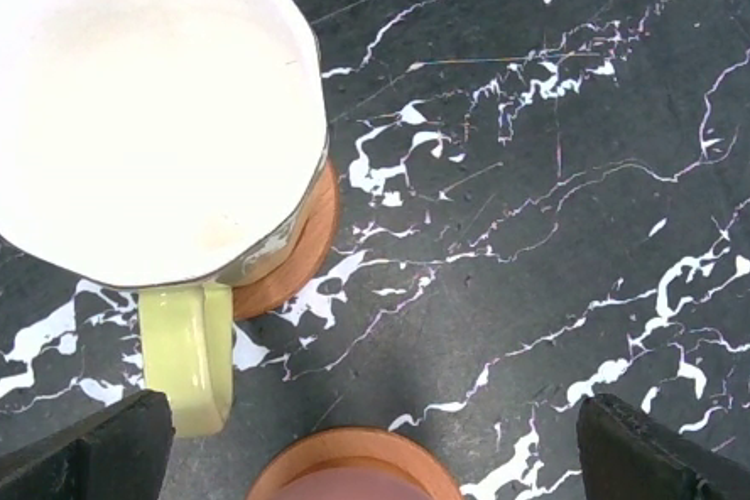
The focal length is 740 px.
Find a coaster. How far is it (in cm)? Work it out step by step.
Location: (279, 284)
Opposite edges: (248, 318), (339, 194)
Span in pixels = √((339 − 248)² + (318 − 194)²) = 154 px
True span ≈ 5.7 cm
Distance from the camera = focal length × true span / span in pixels = 740 × 5.7 / 154 = 27.4 cm
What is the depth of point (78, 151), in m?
0.164
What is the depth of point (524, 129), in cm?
29.0
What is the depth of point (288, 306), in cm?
27.9
